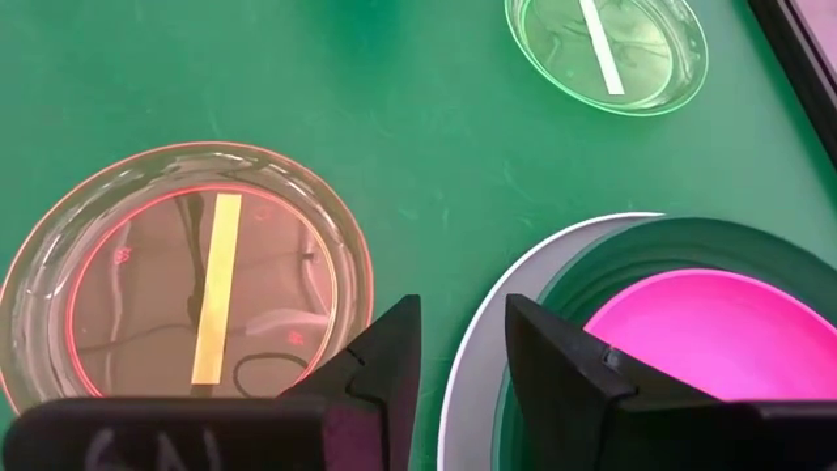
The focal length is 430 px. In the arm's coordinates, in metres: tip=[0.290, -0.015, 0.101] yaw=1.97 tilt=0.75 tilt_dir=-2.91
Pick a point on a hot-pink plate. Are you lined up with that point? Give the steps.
Hot-pink plate: pixel (708, 326)
Going straight down, the gripper lands at: (409, 355)
Gap right in the image ≈ 0.151 m
Gap up in the image ≈ 0.014 m
Image right, in the arm's axes = (cos(yaw), sin(yaw)) = (cos(1.97), sin(1.97)) = (-0.389, 0.921)
Image up, in the arm's axes = (-sin(yaw), cos(yaw)) = (-0.921, -0.389)
Move = gap right * image right + gap up * image up = 0.151 * (-0.389, 0.921) + 0.014 * (-0.921, -0.389) = (-0.072, 0.134) m
New position = tip + move = (0.290, -0.015) + (-0.072, 0.134) = (0.218, 0.119) m
Distance to move = sqrt((-0.072)^2 + 0.134^2) = 0.152 m
Lined up (within 0.02 m)? 0.152 >= 0.02, so no
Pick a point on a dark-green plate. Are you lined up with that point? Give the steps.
Dark-green plate: pixel (680, 249)
Going straight down, the gripper lands at: (409, 355)
Gap right in the image ≈ 0.136 m
Gap up in the image ≈ 0.052 m
Image right, in the arm's axes = (cos(yaw), sin(yaw)) = (cos(1.97), sin(1.97)) = (-0.389, 0.921)
Image up, in the arm's axes = (-sin(yaw), cos(yaw)) = (-0.921, -0.389)
Move = gap right * image right + gap up * image up = 0.136 * (-0.389, 0.921) + 0.052 * (-0.921, -0.389) = (-0.101, 0.105) m
New position = tip + move = (0.290, -0.015) + (-0.101, 0.105) = (0.189, 0.090) m
Distance to move = sqrt((-0.101)^2 + 0.105^2) = 0.146 m
Lined up (within 0.02 m)? 0.146 >= 0.02, so no
